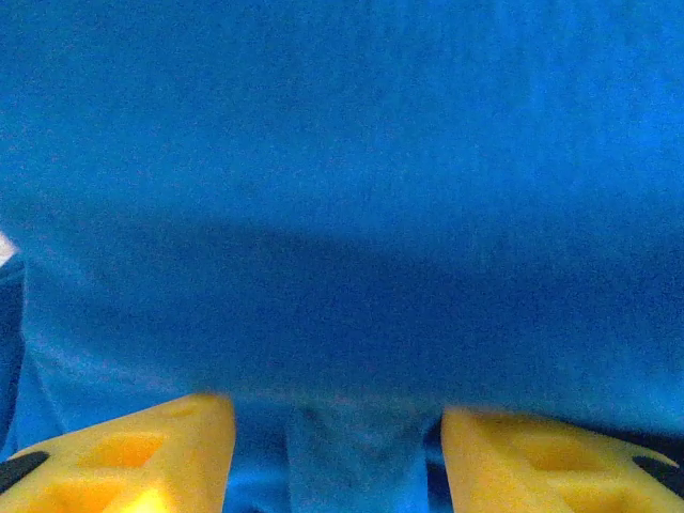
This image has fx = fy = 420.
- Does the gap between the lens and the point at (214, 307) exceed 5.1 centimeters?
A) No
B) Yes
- B
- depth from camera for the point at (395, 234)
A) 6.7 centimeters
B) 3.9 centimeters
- A
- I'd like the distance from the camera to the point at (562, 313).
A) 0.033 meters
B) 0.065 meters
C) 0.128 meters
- B
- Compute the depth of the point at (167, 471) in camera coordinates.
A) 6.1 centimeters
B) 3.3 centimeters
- A
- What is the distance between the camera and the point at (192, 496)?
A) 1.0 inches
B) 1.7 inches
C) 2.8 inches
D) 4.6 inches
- C
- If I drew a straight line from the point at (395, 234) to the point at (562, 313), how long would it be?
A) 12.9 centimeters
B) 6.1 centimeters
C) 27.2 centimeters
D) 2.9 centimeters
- D
